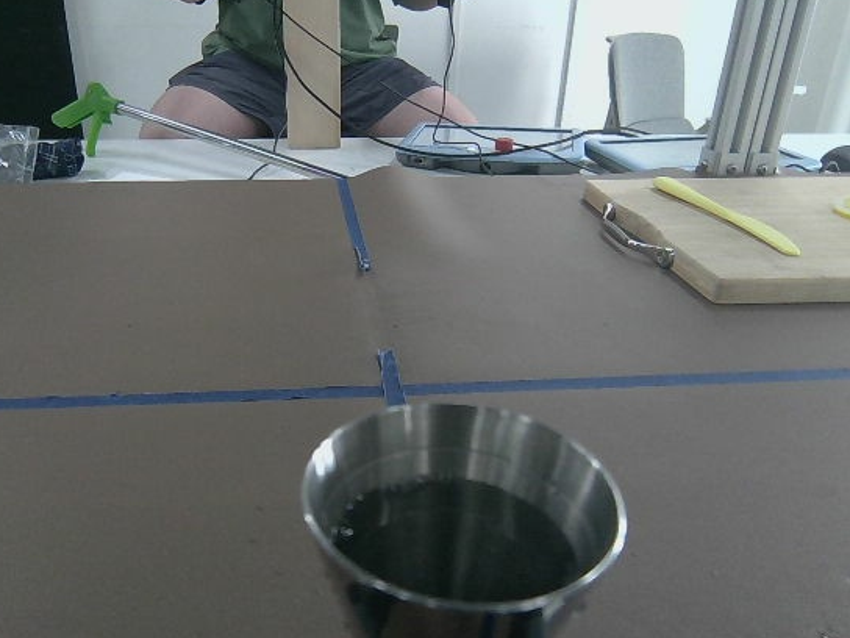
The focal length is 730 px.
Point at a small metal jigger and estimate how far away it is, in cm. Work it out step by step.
Pixel: (455, 637)
Endpoints: (339, 598), (617, 488)
Apparent size = sqrt((617 - 339)^2 + (598 - 488)^2) = 299 px
True size ≈ 4.6 cm
Distance from the camera = focal length * true size / apparent size = 730 * 4.6 / 299 = 11.2 cm
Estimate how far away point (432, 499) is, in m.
0.132
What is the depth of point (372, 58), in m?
1.590
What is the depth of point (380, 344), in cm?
40.6
